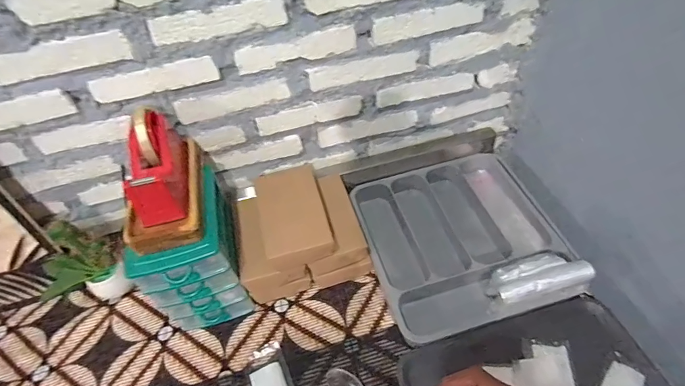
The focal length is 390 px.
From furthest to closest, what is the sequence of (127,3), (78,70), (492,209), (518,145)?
1. (518,145)
2. (492,209)
3. (78,70)
4. (127,3)

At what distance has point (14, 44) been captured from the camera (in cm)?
50.9

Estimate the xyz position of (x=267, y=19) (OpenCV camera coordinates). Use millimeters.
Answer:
(-109, -254, 571)

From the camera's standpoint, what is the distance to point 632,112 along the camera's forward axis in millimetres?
639

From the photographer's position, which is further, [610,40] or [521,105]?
[521,105]

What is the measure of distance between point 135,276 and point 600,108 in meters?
0.806

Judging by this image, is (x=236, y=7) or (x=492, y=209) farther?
(x=492, y=209)

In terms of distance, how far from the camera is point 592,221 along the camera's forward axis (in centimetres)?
73.7

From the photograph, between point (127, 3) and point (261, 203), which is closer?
point (127, 3)

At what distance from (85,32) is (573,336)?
2.730ft

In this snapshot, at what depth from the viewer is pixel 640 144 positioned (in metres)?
0.642

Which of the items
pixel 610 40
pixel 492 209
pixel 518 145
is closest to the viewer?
pixel 610 40

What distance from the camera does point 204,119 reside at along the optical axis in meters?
0.647

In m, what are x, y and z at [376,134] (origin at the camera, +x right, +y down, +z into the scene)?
(0.068, -0.118, 0.784)

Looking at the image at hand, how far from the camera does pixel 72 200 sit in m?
0.706

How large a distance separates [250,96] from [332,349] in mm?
441

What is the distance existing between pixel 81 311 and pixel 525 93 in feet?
3.125

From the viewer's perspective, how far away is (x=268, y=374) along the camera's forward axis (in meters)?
0.617

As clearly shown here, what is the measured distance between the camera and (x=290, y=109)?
69.2 centimetres

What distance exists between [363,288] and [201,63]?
0.467 meters

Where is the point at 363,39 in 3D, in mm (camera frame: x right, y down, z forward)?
(35, -250, 636)

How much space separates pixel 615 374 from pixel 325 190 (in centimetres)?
53.8

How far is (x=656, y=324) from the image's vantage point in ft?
2.082
